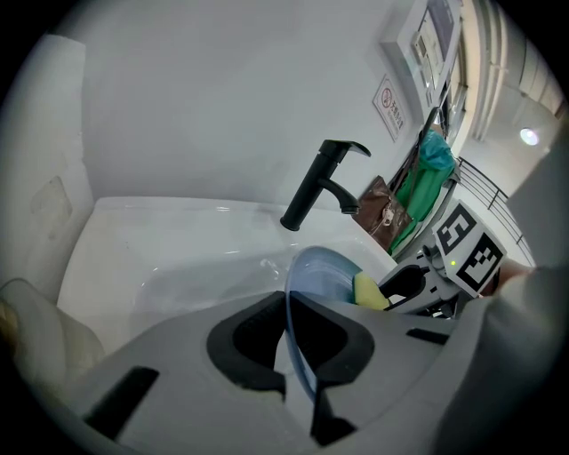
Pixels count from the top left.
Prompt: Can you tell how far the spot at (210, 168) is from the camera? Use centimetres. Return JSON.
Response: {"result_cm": 21.5}

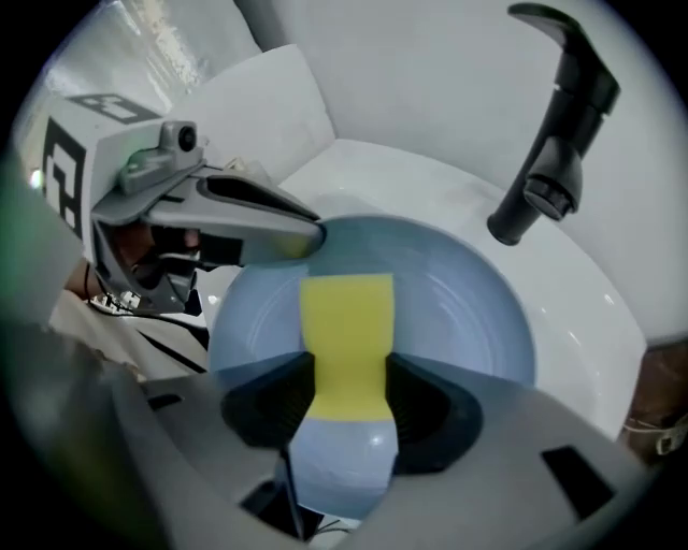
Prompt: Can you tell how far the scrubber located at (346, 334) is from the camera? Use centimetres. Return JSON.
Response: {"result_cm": 9.6}

